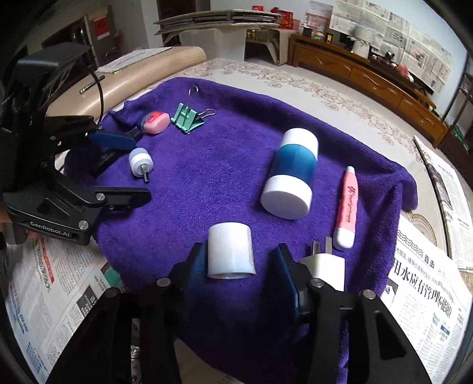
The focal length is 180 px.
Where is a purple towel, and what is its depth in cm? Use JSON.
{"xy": [209, 175], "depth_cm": 16.3}
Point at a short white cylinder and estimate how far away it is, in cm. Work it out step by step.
Pixel: (229, 243)
Edge pixels: (207, 250), (252, 250)
Size in pixels = 252 − 207 = 45 px
Actual size ≈ 2.7 cm
Distance from the camera = focal length × actual size ÷ size in pixels = 180 × 2.7 ÷ 45 = 10.8 cm
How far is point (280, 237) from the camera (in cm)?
13.3
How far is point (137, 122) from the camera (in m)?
0.211
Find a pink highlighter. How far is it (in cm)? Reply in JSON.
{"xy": [343, 234], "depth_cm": 12.2}
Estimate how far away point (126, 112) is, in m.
0.187
